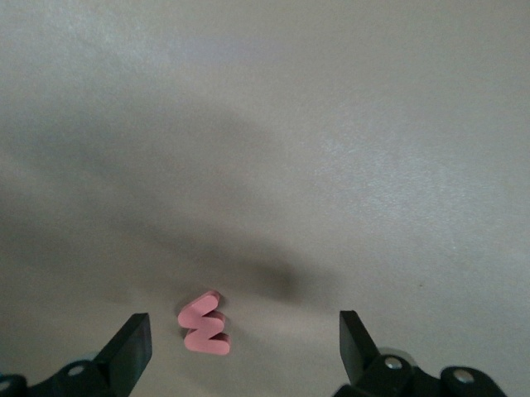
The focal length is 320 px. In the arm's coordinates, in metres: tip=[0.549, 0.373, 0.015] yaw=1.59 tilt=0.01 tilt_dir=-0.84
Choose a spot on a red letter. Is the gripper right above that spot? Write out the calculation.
Red letter: at (205, 325)
Where the gripper would land: (247, 299)
Gap right in the image ≈ -0.023 m
Gap up in the image ≈ -0.012 m
Image right, in the arm's axes = (cos(yaw), sin(yaw)) = (cos(1.59), sin(1.59)) = (-0.019, 1.000)
Image up, in the arm's axes = (-sin(yaw), cos(yaw)) = (-1.000, -0.019)
Move = gap right * image right + gap up * image up = -0.023 * (-0.019, 1.000) + (-0.012) * (-1.000, -0.019) = (0.012, -0.023) m
New position = tip + move = (0.549, 0.373) + (0.012, -0.023) = (0.561, 0.350) m
Distance to move = sqrt(0.012^2 + (-0.023)^2) = 0.026 m
Lined up (within 0.02 m)? 0.026 >= 0.02, so no
